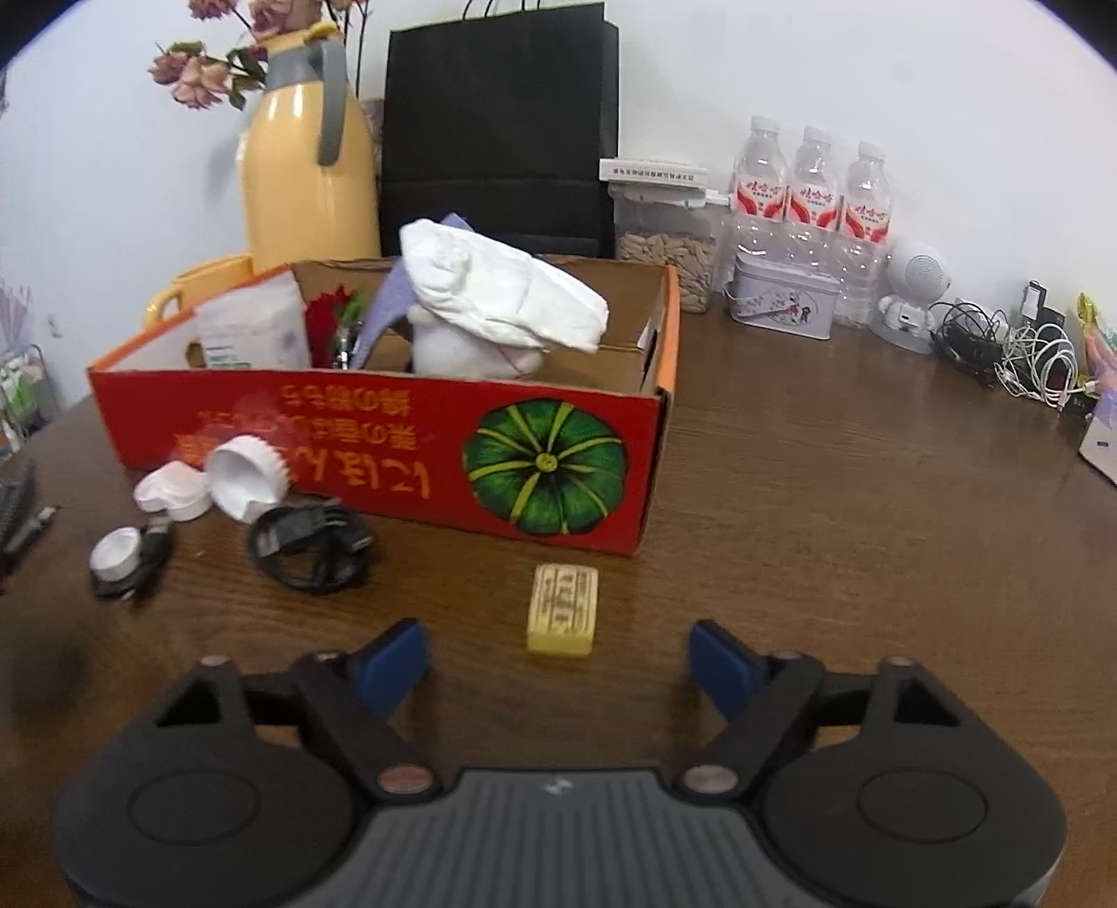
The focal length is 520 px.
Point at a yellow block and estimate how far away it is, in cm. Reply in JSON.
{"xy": [562, 608], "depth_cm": 16.8}
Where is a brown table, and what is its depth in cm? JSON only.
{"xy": [838, 489], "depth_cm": 24.9}
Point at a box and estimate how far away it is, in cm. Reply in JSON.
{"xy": [391, 447], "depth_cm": 19.0}
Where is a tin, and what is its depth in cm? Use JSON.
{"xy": [781, 303], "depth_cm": 44.4}
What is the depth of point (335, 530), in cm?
19.3
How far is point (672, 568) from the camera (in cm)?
20.1
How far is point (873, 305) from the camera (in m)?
0.500
